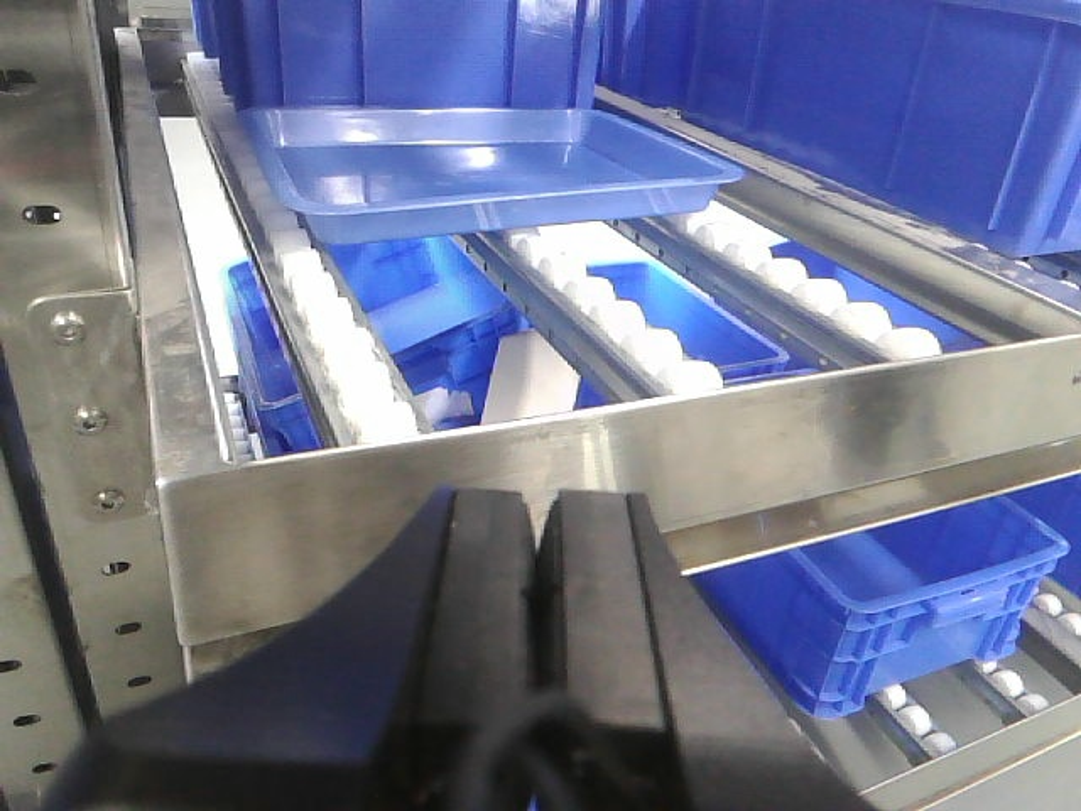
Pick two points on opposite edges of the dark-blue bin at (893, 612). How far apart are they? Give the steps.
True size: about 31.4 cm
Edge pixels: (754, 649), (1049, 572)
Size in pixels = sqrt((1049 - 754)^2 + (649 - 572)^2) = 305 px
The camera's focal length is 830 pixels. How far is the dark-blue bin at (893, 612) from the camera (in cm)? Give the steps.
Depth = focal length * true size / size in pixels = 830 * 31.4 / 305 = 85.4 cm
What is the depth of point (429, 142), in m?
0.73
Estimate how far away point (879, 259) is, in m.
0.56
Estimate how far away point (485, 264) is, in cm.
57.8
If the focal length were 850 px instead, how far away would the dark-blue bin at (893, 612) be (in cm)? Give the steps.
Depth = focal length * true size / size in pixels = 850 * 31.4 / 305 = 87.5 cm
